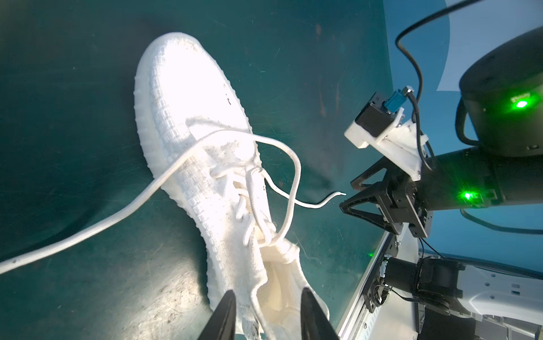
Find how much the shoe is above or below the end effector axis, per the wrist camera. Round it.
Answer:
0.08 m up
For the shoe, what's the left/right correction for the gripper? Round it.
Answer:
0.05 m left
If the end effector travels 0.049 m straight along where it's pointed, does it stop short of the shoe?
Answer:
yes
